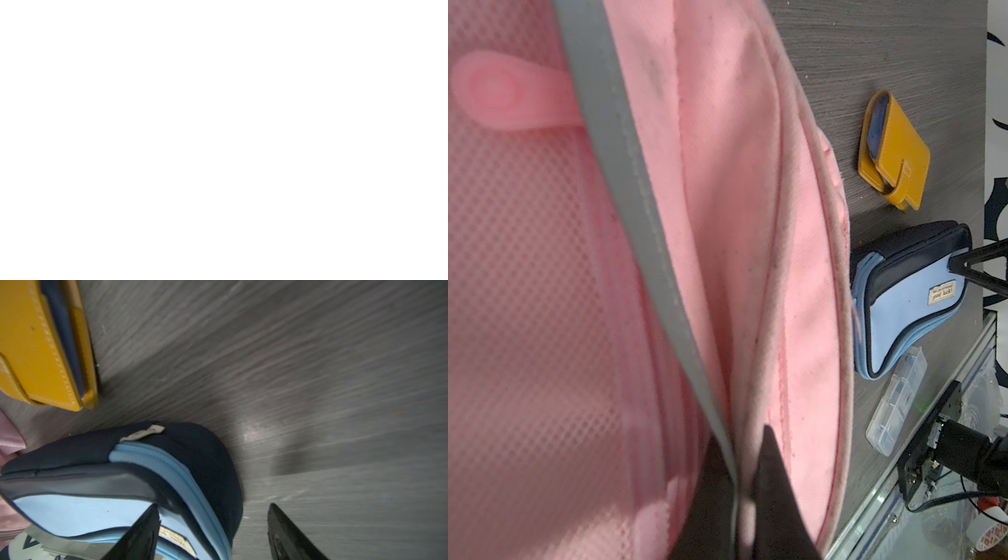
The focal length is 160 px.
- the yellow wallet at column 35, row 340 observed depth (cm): 8
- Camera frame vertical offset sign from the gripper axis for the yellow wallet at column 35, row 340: up
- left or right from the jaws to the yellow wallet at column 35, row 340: left
